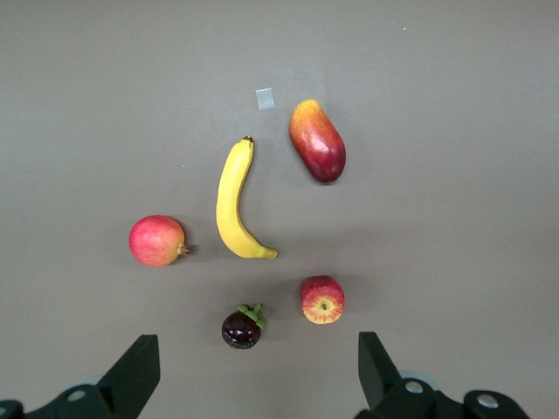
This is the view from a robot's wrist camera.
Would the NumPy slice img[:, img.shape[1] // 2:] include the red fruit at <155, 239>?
no
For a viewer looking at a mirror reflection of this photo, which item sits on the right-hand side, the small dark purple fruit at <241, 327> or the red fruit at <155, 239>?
the red fruit
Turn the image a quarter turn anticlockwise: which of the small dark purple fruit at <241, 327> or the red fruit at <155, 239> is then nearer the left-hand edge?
the red fruit
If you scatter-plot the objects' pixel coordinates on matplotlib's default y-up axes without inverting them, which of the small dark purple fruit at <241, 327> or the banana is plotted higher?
the small dark purple fruit
